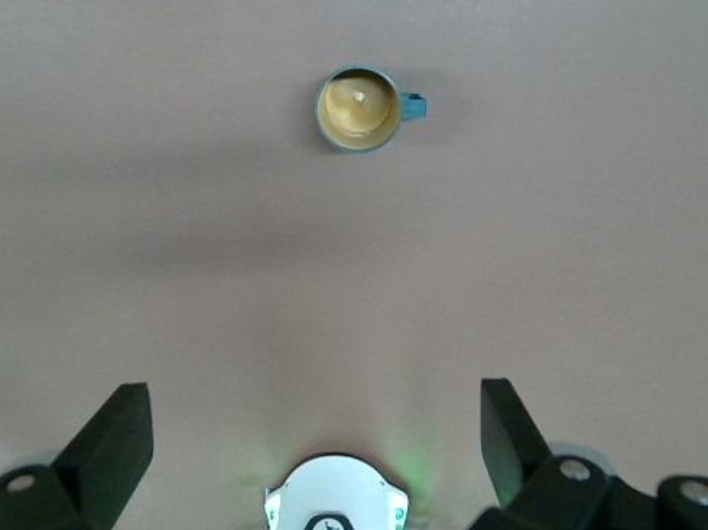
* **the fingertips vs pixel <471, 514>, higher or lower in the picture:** higher
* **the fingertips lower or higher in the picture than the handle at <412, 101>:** lower
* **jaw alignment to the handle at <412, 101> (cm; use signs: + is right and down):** [7.6, -9.9]
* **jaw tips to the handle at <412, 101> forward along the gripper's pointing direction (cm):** 43.2
